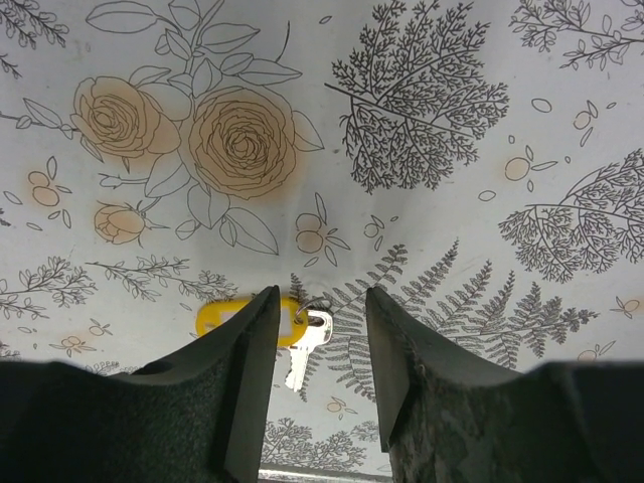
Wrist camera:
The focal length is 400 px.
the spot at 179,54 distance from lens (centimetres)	12.0
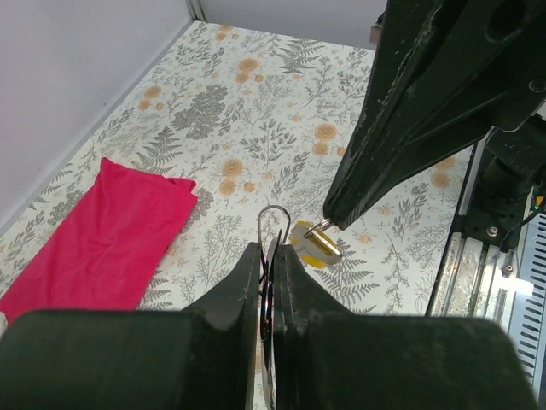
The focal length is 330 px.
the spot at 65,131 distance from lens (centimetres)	67.9
